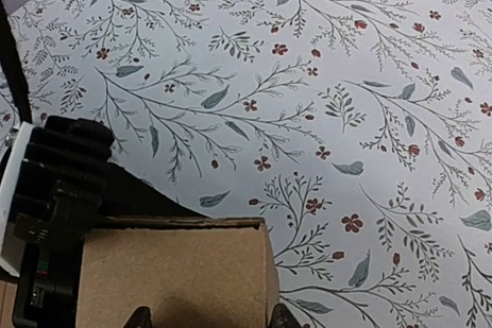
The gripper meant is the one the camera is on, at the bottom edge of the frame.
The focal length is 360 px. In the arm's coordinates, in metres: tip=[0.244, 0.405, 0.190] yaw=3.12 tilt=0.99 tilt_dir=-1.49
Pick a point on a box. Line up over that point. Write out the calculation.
Box: pixel (202, 272)
Where the gripper would land: (209, 321)
Error right in the image ≈ -0.001 m
Error up in the image ≈ 0.015 m
Image right, in the arm's axes = (cos(yaw), sin(yaw)) = (cos(3.12), sin(3.12)) = (-1.000, 0.022)
Image up, in the arm's axes = (-sin(yaw), cos(yaw)) = (-0.022, -1.000)
Move = error right × image right + error up × image up = -0.001 × (-1.000, 0.022) + 0.015 × (-0.022, -1.000) = (0.001, -0.015) m
New position = tip + move = (0.244, 0.405) + (0.001, -0.015) = (0.245, 0.390) m
Distance to move = √(0.001² + (-0.015)²) = 0.015 m
Lined up already (within 0.02 m)? 0.015 < 0.02, so yes
